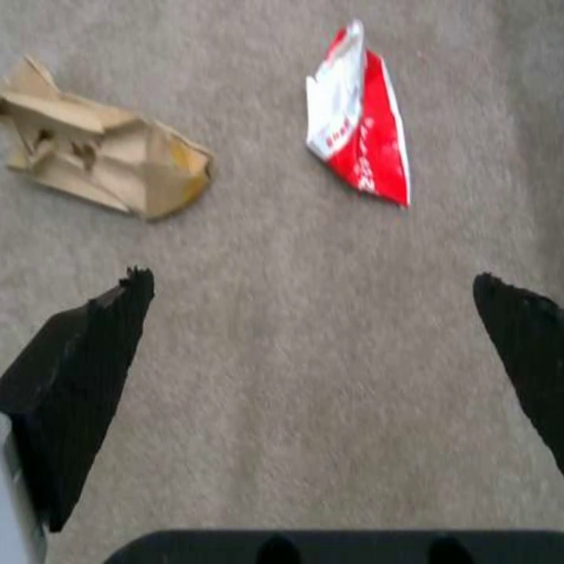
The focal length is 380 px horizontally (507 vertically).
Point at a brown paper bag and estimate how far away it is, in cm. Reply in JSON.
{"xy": [101, 153], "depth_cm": 31.4}
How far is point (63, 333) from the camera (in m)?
0.085
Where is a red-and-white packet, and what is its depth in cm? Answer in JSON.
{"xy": [354, 134], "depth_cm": 35.0}
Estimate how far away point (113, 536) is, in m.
0.252
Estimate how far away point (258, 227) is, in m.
0.354
